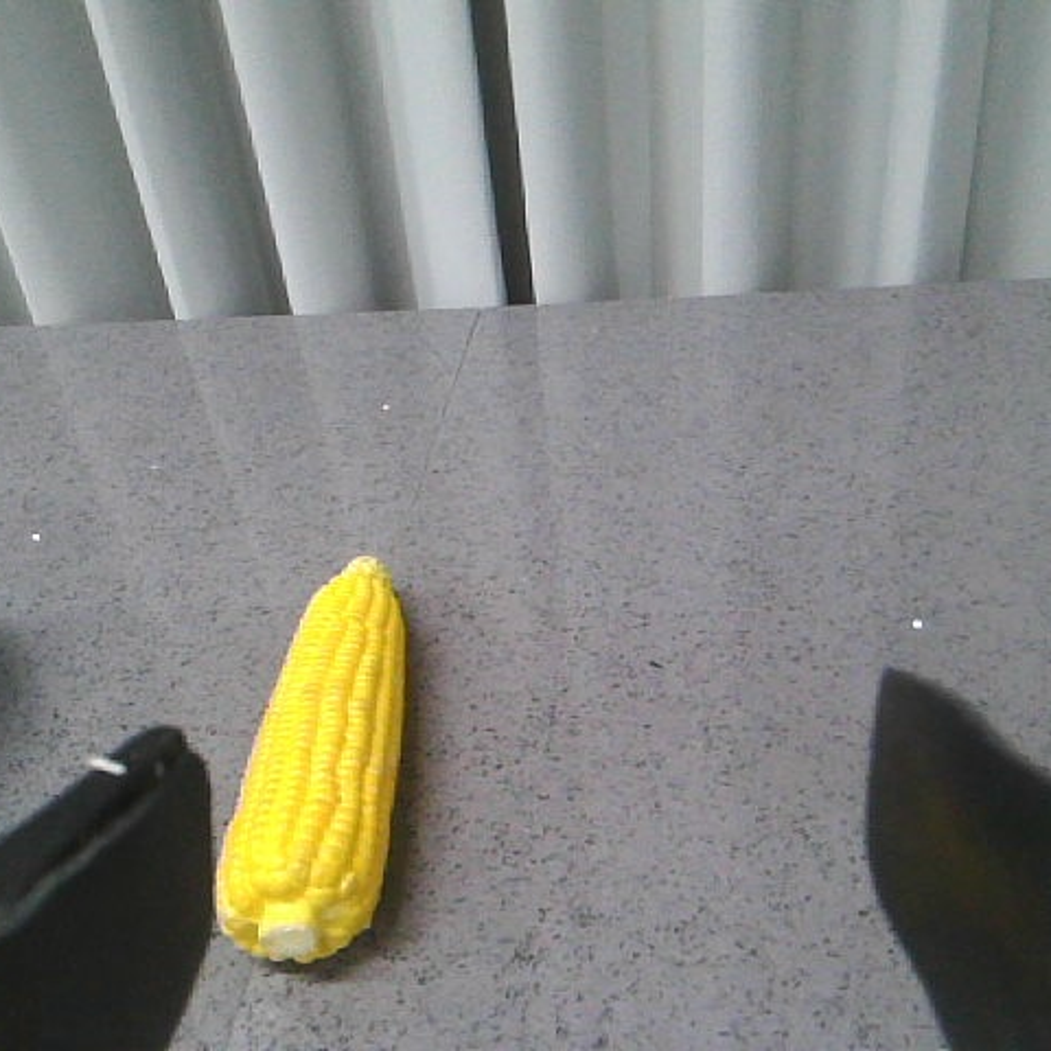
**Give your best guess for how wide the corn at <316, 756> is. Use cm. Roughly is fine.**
5 cm

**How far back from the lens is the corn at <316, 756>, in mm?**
341 mm

